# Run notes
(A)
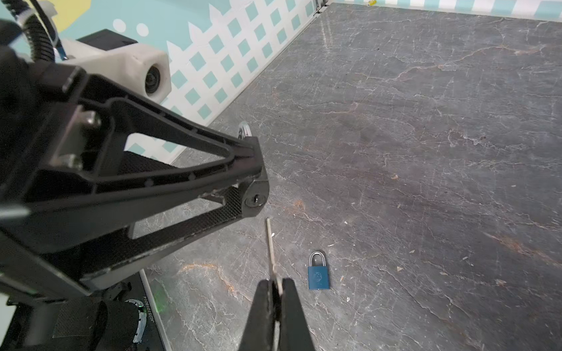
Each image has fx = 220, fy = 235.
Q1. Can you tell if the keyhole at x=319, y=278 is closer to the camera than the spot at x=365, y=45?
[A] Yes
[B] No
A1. A

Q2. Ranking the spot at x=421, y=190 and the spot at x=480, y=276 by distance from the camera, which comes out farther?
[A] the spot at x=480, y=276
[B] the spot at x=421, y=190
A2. B

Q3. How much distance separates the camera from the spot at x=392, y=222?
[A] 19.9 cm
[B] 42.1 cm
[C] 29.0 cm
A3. C

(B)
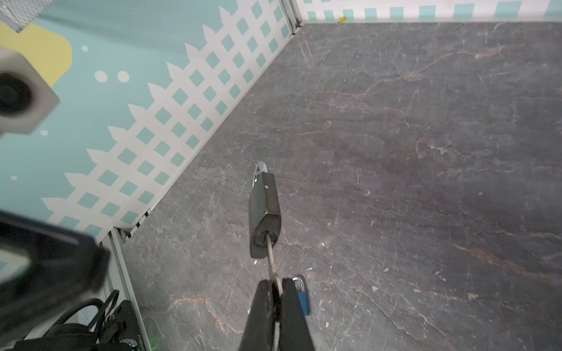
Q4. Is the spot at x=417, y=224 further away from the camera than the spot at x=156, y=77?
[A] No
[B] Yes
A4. A

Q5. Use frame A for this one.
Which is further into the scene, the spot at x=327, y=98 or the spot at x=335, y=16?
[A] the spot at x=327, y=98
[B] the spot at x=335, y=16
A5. B

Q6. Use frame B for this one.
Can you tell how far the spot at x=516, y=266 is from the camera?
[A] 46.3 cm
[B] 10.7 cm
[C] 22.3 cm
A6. C

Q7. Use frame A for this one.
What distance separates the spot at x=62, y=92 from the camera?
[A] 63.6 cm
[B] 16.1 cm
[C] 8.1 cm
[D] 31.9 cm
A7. C

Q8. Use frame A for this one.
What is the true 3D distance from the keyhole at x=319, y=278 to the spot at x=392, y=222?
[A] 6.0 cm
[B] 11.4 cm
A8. B

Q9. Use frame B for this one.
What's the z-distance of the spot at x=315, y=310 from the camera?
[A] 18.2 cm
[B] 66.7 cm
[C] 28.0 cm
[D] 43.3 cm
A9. C

